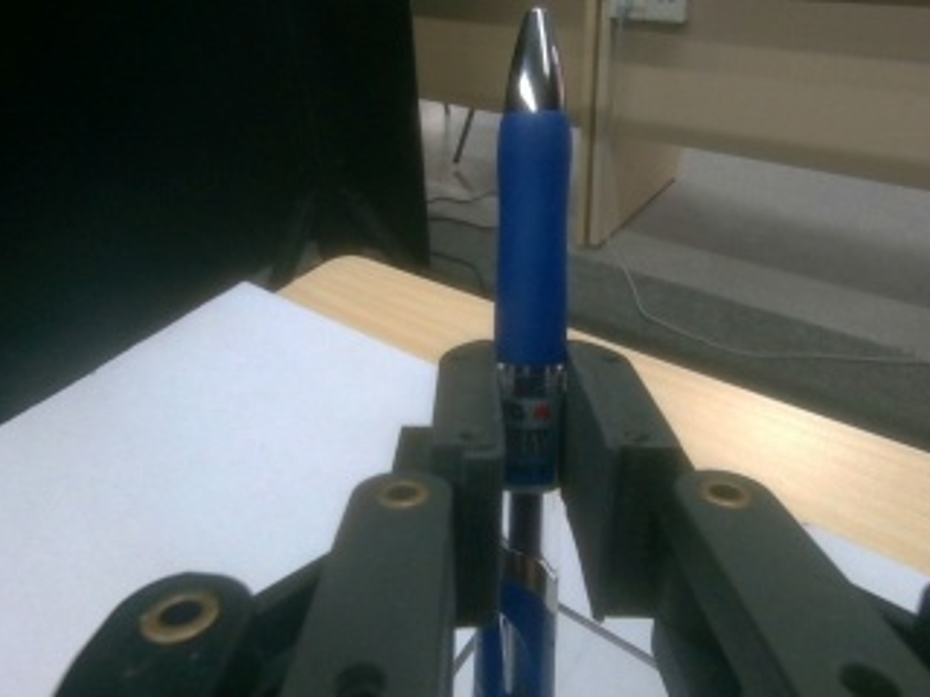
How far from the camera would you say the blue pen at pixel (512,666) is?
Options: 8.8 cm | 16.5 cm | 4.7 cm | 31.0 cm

8.8 cm

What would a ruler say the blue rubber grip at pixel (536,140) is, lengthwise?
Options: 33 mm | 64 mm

33 mm

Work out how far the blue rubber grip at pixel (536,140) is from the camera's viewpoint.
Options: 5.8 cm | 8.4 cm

8.4 cm

